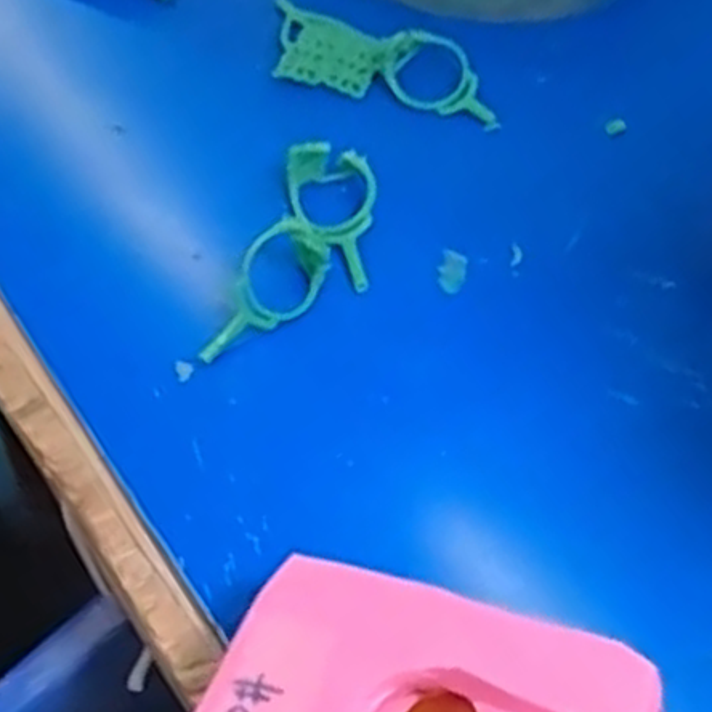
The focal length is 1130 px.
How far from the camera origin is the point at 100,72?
0.325 metres

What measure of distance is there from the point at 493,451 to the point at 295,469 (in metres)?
0.046

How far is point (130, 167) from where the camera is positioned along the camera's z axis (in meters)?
0.305

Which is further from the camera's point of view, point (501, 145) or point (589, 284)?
point (501, 145)

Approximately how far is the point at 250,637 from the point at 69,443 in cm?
8.0

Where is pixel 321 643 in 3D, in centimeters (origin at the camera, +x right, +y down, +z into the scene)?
(-0.6, 4.9, 19.1)

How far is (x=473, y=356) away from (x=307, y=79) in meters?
0.103

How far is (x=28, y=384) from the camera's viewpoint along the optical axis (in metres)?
0.258

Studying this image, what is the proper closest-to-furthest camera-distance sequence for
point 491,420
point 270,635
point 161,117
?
point 270,635 < point 491,420 < point 161,117

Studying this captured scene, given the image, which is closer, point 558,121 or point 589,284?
point 589,284

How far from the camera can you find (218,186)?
11.89 inches

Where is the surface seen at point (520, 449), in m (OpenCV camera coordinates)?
(0.038, 0.022, 0.261)

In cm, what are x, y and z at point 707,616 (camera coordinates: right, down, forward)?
(7.3, 5.4, 23.6)

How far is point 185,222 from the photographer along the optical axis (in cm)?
29.4

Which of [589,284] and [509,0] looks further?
[509,0]

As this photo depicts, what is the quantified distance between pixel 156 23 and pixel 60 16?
2.9 centimetres

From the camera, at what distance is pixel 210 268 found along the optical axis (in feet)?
0.931

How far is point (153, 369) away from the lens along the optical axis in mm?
264

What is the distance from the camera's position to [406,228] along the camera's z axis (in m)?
0.294

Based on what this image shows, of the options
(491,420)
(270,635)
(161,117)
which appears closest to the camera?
(270,635)

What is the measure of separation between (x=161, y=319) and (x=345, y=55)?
10.8 cm

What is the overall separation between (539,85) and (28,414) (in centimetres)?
17.6

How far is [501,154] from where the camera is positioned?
0.318 m
